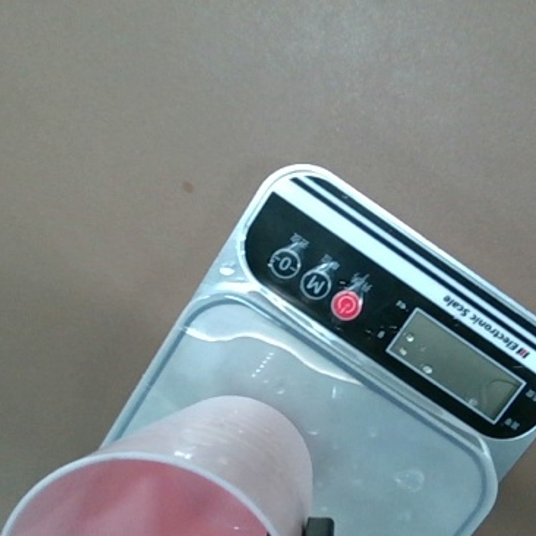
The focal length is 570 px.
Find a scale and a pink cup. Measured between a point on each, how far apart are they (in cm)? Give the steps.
Scale: pixel (415, 380), depth ≈ 23.0 cm
Pink cup: pixel (172, 508), depth ≈ 21.5 cm
Offset across the image ≈ 10.6 cm
Depth offset = 23.0 - 21.5 = 1.5 cm
Straight-line distance = √(offset across the image² + depth offset²) = √(10.6² + 1.5²) = 10.7 cm
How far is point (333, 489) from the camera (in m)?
0.229
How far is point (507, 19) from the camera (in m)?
0.218
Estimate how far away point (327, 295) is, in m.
0.225
